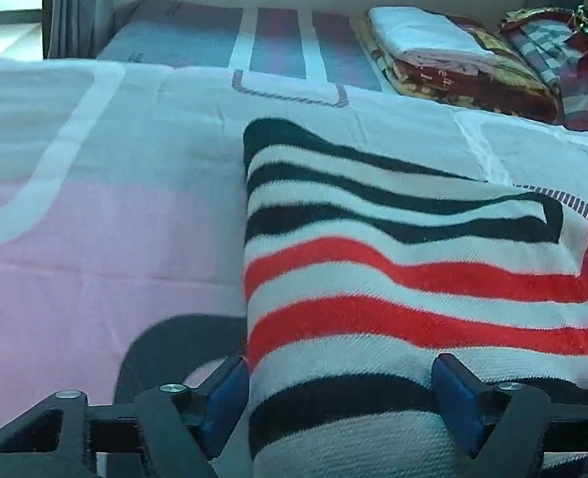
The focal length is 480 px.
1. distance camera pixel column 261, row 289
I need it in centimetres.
Approx. 18.3 centimetres.
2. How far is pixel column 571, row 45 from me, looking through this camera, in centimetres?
Approx. 128.0 centimetres.
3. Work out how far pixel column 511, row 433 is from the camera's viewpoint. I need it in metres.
Approx. 0.077 metres.
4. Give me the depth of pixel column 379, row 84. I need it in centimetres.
Approx. 127.0 centimetres.
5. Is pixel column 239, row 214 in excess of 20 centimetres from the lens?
Yes.
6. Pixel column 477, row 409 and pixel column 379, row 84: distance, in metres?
Approx. 1.276 metres.
